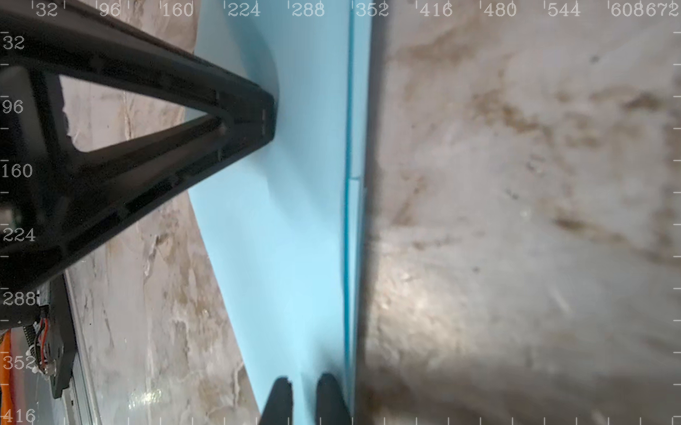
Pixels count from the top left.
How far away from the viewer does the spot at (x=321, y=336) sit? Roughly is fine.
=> Roughly 101 millimeters.
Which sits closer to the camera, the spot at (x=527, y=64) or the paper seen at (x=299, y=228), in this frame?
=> The spot at (x=527, y=64).
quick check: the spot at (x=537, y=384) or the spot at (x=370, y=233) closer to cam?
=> The spot at (x=537, y=384).
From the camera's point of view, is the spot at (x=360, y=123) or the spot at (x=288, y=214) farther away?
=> The spot at (x=288, y=214).
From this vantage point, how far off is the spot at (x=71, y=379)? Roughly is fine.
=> Roughly 312 millimeters.
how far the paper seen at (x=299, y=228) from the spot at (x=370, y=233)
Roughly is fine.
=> Roughly 25 millimeters.
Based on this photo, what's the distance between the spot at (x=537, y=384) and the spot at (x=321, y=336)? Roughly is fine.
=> Roughly 51 millimeters.
